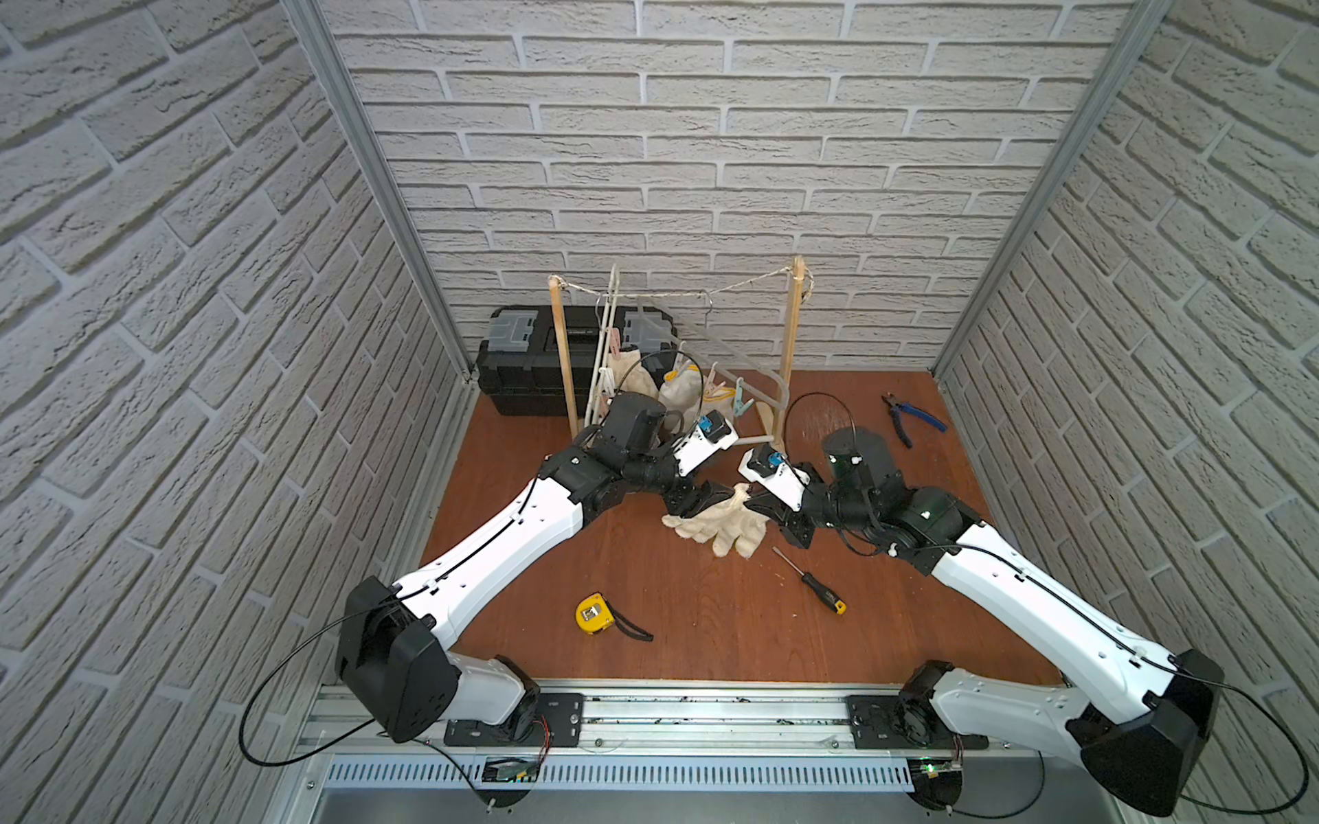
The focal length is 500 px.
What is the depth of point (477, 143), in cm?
86.2
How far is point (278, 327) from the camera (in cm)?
67.7
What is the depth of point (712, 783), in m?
0.709
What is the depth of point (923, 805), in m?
0.696
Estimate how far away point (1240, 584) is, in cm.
59.5
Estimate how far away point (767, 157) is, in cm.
87.8
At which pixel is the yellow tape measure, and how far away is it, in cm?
(594, 612), 83.2 cm
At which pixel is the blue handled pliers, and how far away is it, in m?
(897, 408), 1.147 m
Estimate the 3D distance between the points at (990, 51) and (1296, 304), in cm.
52.3
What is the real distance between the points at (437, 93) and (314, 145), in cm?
20.3
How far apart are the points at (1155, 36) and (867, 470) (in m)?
0.785
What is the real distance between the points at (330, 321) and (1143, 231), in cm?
122.3
